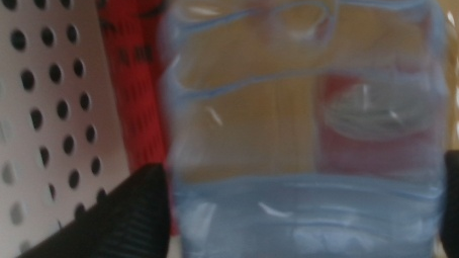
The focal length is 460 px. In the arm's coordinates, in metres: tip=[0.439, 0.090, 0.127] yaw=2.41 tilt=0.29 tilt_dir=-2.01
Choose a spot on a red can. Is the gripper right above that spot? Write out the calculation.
Red can: pixel (130, 6)
Where the gripper would land: (308, 190)
Error right in the picture: about -0.082 m
Error up in the picture: about 0.057 m
Picture right, in the arm's axes = (cos(yaw), sin(yaw)) = (cos(2.41), sin(2.41)) = (-0.744, 0.668)
Picture up, in the arm's axes = (-sin(yaw), cos(yaw)) = (-0.668, -0.744)
Move = error right * picture right + error up * picture up = -0.082 * (-0.744, 0.668) + 0.057 * (-0.668, -0.744) = (0.023, -0.097) m
New position = tip + move = (0.439, 0.090) + (0.023, -0.097) = (0.462, -0.007) m
Distance to move = sqrt(0.023^2 + (-0.097)^2) = 0.100 m
Lined up (within 0.02 m)? 0.100 >= 0.02, so no
